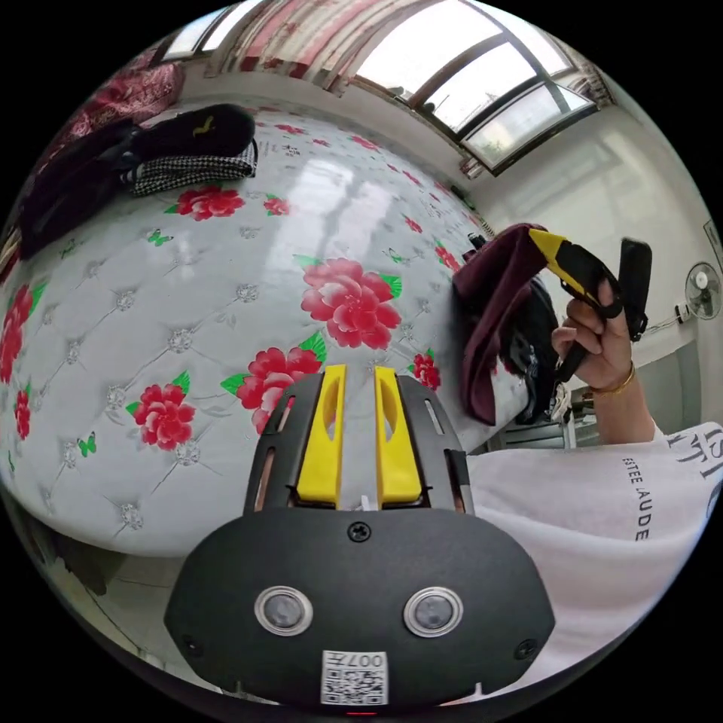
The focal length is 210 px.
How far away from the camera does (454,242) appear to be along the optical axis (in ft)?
2.703

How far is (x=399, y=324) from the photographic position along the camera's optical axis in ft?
1.517

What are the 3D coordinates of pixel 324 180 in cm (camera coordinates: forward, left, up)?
(50.4, 12.7, 59.4)

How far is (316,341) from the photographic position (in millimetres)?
347

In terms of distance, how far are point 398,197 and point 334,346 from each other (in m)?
0.793

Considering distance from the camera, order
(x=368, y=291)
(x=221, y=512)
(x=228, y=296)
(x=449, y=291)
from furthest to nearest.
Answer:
1. (x=449, y=291)
2. (x=368, y=291)
3. (x=228, y=296)
4. (x=221, y=512)

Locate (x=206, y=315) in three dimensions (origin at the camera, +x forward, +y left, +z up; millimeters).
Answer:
(256, 234, 77)

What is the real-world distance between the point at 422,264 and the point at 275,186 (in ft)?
1.550

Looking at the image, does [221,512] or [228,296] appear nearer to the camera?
[221,512]

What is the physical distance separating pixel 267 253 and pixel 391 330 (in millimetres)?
292

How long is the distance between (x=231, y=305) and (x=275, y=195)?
1.086 feet

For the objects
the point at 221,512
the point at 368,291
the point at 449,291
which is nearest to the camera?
the point at 221,512

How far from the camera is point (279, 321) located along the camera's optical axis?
0.320 metres

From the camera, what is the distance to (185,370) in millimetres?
225

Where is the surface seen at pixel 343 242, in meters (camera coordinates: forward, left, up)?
(0.446, 0.050, 0.297)

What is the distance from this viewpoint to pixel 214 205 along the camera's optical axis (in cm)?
29.0

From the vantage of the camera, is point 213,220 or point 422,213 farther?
point 422,213

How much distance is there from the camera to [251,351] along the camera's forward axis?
284 mm

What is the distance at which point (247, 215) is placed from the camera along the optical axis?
32.7cm

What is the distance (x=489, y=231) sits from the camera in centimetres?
151.5

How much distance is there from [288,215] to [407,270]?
0.335 metres

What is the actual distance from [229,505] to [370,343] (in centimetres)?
35.5

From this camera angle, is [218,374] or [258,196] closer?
[218,374]
